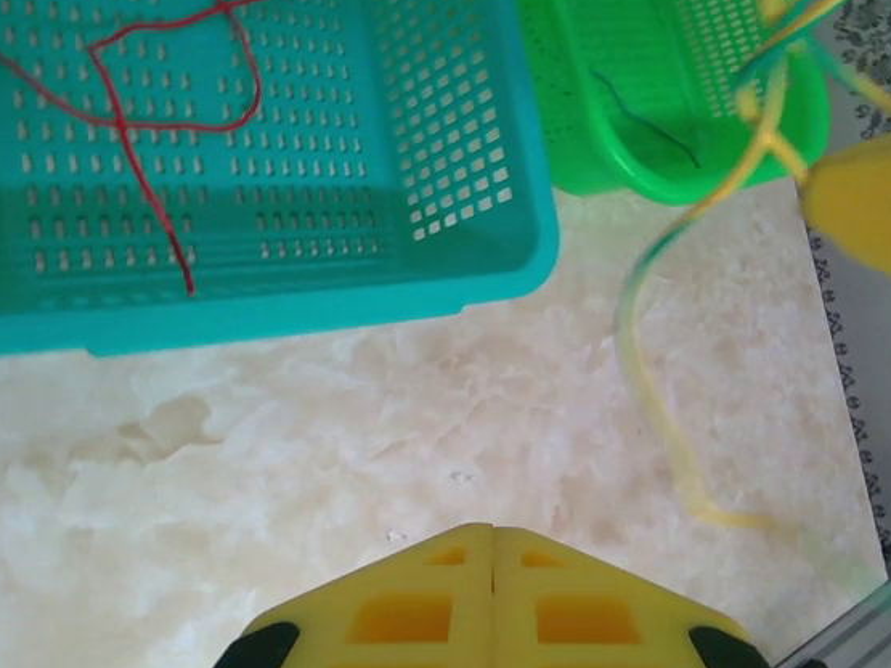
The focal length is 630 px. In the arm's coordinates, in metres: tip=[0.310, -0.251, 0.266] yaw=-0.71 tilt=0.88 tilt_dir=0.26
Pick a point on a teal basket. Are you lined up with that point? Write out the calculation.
Teal basket: pixel (382, 195)
Where the gripper would land, going straight down: (189, 501)
Offset right in the image ~ 0.086 m
Offset up in the image ~ 0.175 m
Image right, in the arm's axes = (cos(yaw), sin(yaw)) = (cos(-0.71), sin(-0.71)) = (0.758, -0.652)
Image up, in the arm's axes = (-sin(yaw), cos(yaw)) = (0.652, 0.758)
Move = offset right * image right + offset up * image up = 0.086 * (0.758, -0.652) + 0.175 * (0.652, 0.758) = (0.179, 0.077) m
Target = tip + move = (0.310, -0.251) + (0.179, 0.077) = (0.489, -0.174) m
Distance to move = sqrt(0.179**2 + 0.077**2) = 0.195 m
Lined up (within 0.02 m)? 0.195 >= 0.02, so no
